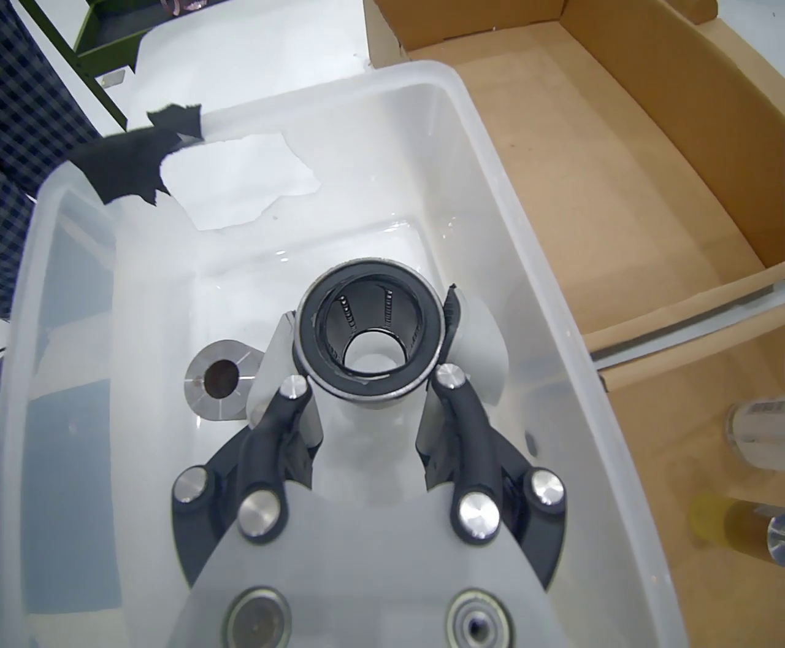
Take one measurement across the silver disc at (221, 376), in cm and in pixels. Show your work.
Actual size: about 3.7 cm
Opposite edges: (208, 420), (232, 340)
Size in the image = sqrt((232 - 208)^2 + (420 - 340)^2) = 84 px
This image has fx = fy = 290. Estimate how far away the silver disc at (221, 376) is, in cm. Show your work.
Depth = focal length * actual size / size in the image = 290 * 3.7 / 84 = 12.8 cm
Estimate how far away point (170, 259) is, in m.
0.197
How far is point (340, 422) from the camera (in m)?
0.174
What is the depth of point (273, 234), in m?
0.197
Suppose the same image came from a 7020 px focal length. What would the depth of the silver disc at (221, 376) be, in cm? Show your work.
Depth = focal length * actual size / size in the image = 7020 * 3.7 / 84 = 309.2 cm
